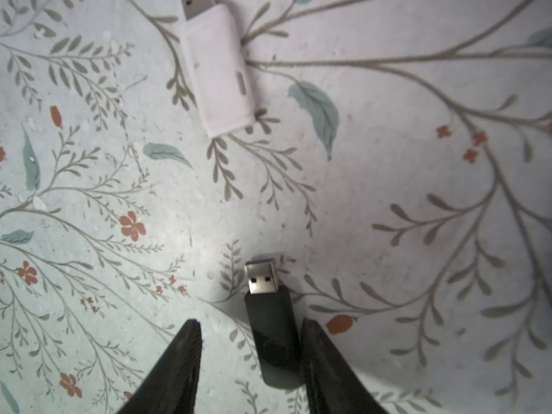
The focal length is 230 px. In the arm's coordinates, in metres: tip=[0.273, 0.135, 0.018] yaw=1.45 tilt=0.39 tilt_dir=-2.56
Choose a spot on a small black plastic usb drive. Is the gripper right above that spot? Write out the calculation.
Small black plastic usb drive: pixel (268, 298)
Where the gripper would land: (254, 328)
Offset right in the image ≈ 0.005 m
Offset up in the image ≈ 0.015 m
Image right, in the arm's axes = (cos(yaw), sin(yaw)) = (cos(1.45), sin(1.45)) = (0.121, 0.993)
Image up, in the arm's axes = (-sin(yaw), cos(yaw)) = (-0.993, 0.121)
Move = offset right × image right + offset up × image up = 0.005 × (0.121, 0.993) + 0.015 × (-0.993, 0.121) = (-0.014, 0.007) m
Target = tip + move = (0.273, 0.135) + (-0.014, 0.007) = (0.259, 0.142) m
Distance to move = √((-0.014)² + 0.007²) = 0.016 m
Lined up (within 0.02 m)? 0.016 < 0.02, so yes
